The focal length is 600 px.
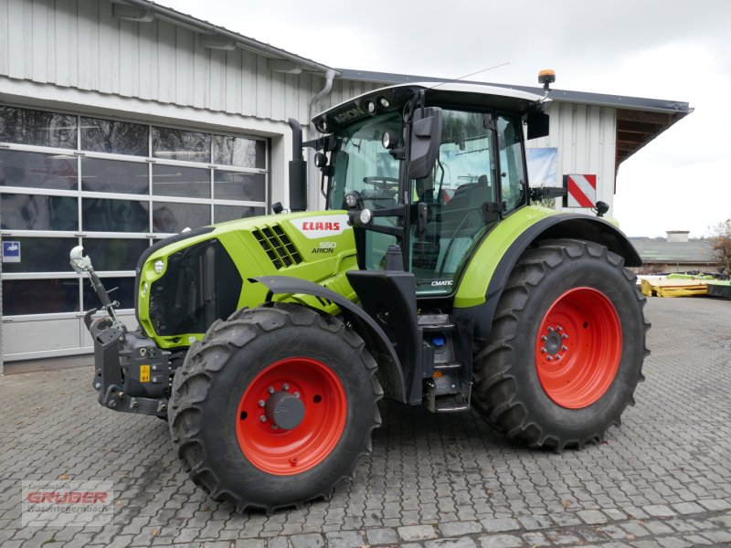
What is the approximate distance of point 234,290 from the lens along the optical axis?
379cm

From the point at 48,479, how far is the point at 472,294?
9.79 ft

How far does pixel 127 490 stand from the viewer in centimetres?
361

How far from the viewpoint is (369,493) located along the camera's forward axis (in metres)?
3.52

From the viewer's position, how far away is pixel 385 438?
14.8 ft

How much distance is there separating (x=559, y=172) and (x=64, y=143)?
26.3ft

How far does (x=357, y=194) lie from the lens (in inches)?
160

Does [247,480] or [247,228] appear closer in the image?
[247,480]

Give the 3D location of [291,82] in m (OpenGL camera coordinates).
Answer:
(-1.07, 2.74, -8.55)

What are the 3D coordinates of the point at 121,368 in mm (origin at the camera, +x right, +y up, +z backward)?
(-1469, -568, -3582)

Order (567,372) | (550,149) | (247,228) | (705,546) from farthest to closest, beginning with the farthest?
(550,149) → (567,372) → (247,228) → (705,546)

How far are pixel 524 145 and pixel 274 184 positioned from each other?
5036mm

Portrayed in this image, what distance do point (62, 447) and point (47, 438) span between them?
0.31 metres

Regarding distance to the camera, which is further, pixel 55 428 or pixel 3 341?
pixel 3 341

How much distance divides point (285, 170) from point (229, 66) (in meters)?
1.58

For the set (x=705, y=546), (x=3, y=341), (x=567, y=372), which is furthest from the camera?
(x=3, y=341)

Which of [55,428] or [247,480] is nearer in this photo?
[247,480]

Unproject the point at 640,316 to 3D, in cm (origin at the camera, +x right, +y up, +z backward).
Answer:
(208, -32, -452)

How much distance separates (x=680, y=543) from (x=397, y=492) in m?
1.49

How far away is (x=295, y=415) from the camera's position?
3324 millimetres

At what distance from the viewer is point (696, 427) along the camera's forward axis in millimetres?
4773

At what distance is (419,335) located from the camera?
3.73 meters

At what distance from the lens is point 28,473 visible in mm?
3902
